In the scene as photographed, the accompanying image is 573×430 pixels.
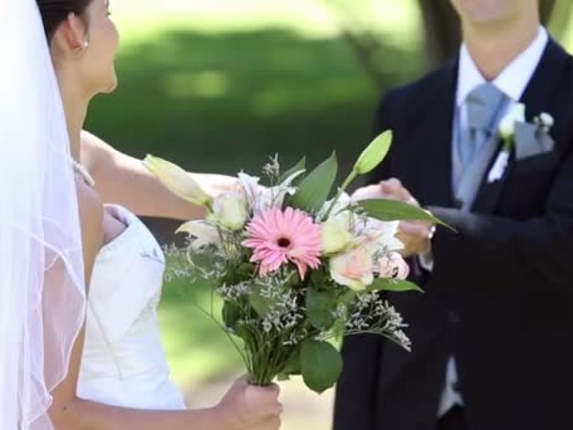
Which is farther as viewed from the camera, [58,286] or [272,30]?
[272,30]

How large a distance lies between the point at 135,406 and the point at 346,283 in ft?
3.63

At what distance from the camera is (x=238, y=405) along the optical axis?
7211 millimetres

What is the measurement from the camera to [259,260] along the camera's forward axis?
698 cm

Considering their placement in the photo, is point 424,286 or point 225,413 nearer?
point 225,413

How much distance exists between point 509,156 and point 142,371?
1.62m

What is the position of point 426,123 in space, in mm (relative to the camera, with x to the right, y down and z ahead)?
(407, -265, 9445)

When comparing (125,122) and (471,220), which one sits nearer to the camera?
(471,220)

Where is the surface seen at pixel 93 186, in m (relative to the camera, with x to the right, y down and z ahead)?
(-0.49, -0.07, 8.32)

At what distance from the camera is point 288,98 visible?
38.3m

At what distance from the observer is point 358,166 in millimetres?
7402

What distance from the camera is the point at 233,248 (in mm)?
7117

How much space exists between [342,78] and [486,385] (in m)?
32.3

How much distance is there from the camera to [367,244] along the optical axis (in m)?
7.07

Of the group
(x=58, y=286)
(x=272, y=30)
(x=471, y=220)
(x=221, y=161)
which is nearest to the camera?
(x=58, y=286)

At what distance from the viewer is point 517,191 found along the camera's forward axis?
9110mm

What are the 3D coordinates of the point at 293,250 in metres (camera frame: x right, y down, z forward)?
(0.01, 0.08, 6.91)

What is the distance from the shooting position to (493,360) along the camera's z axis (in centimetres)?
908

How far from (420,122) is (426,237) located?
0.56 metres

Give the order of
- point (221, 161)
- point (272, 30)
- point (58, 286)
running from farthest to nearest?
point (272, 30) > point (221, 161) > point (58, 286)

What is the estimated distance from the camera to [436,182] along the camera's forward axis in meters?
9.31

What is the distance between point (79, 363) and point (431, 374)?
85.3 inches

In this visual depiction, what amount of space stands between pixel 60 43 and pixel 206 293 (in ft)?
47.1
